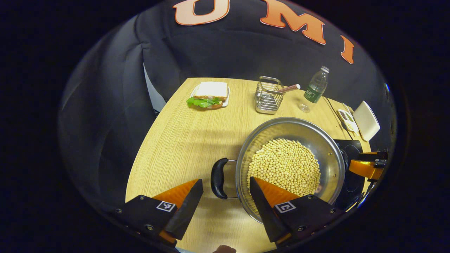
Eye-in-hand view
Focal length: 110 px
Grasp planning: width of the sandwich near <210, 96> (millimetres)? Roughly is fine.
108 millimetres
The pot near <291, 128> and the sandwich near <210, 96>: which one is nearer to the camera?
the pot
